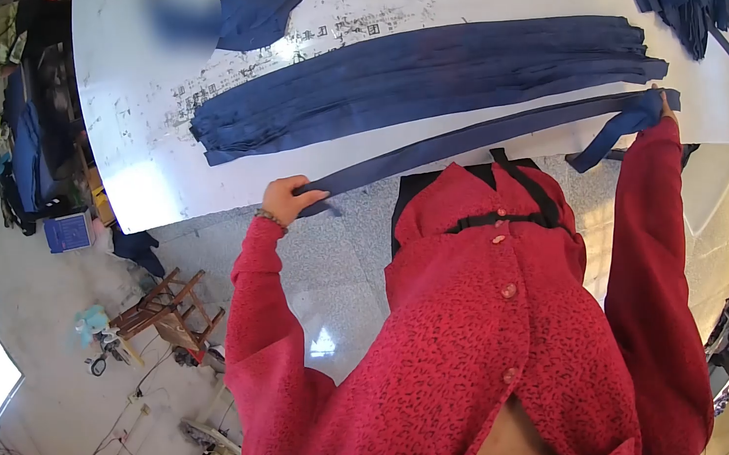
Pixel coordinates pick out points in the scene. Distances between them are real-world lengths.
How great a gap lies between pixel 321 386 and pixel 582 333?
238 mm

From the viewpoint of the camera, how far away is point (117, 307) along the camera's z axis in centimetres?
190.4

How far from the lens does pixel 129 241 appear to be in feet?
6.244

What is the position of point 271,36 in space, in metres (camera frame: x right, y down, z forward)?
(-0.198, -0.398, 0.519)

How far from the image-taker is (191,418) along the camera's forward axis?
209.9 cm

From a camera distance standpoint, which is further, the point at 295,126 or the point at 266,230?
the point at 295,126

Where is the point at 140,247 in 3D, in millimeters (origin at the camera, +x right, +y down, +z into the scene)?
(-1875, 179, 2016)

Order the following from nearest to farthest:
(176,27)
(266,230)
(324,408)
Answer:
1. (324,408)
2. (266,230)
3. (176,27)

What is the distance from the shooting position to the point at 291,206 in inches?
18.12

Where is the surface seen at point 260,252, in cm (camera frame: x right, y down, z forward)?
(-15.1, 3.6, 41.9)

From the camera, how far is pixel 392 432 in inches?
6.32

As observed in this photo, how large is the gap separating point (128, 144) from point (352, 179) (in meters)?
0.796

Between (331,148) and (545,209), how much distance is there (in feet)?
1.452

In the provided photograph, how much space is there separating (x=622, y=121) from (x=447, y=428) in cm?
55.6

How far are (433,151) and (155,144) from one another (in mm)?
759

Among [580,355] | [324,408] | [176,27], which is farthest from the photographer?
[176,27]

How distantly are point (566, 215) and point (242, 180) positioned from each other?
0.683 m

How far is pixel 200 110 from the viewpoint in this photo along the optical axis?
0.613 meters

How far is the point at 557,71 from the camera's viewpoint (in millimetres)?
431

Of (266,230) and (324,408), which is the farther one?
(266,230)

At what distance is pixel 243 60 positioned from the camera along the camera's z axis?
55.4cm

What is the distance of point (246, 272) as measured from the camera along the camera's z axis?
0.410m

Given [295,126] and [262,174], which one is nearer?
[295,126]
